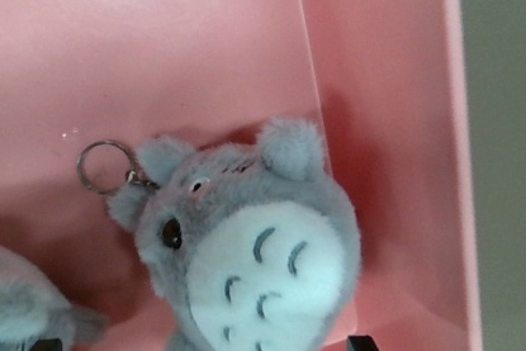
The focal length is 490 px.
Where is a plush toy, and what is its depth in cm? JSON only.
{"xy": [247, 229], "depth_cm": 16.7}
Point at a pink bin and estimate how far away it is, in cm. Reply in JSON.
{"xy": [27, 13], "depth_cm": 19.3}
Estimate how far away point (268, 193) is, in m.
0.172
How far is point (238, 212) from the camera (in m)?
0.169
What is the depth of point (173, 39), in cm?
20.5
